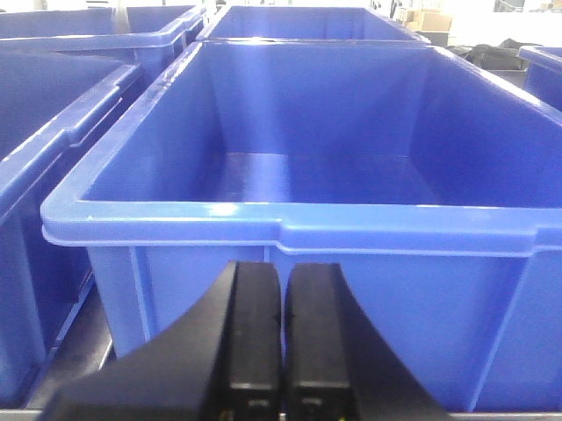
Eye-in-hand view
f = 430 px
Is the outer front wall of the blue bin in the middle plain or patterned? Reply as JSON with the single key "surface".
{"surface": "plain"}
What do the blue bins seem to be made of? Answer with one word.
Plastic
Where along the depth axis is pixel <323, 180>, counting from the camera? Reply in plain English.
The depth is 60.7 cm.
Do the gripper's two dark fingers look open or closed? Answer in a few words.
Closed, or nearly so
